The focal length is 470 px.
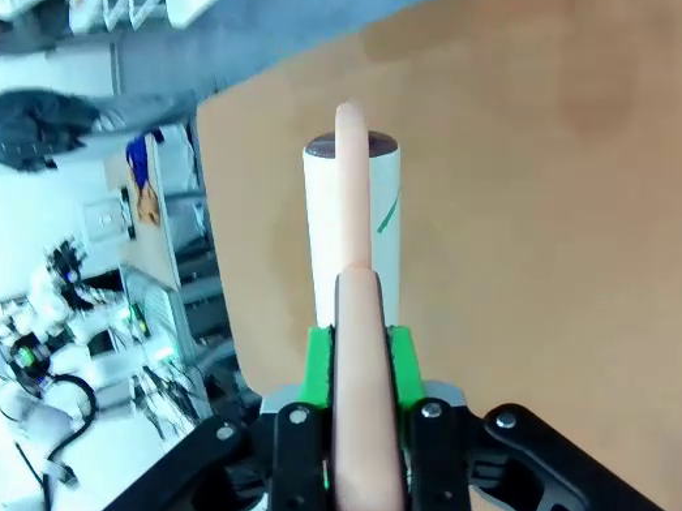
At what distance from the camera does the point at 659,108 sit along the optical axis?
26.7 centimetres

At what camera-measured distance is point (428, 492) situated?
87mm

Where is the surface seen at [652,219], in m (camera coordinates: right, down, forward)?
(0.224, -0.025, 0.290)

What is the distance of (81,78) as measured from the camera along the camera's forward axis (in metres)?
4.539

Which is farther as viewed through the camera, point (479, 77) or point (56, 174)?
point (56, 174)

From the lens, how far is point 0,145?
84.61 inches

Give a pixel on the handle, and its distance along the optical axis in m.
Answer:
[355,370], 0.131 m

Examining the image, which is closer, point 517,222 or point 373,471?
point 373,471

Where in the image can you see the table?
[575, 189]

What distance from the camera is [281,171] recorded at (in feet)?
2.266

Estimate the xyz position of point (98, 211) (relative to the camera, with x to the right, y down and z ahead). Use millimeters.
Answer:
(-1159, -204, 2056)

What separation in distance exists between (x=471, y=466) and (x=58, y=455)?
0.966 meters

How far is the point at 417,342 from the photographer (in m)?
0.523

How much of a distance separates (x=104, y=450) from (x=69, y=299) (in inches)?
56.34

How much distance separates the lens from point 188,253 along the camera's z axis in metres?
1.861

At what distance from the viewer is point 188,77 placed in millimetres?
3133

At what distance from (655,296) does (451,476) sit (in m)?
0.296

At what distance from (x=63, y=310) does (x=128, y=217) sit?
2.023ft

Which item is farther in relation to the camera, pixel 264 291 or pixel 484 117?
pixel 264 291
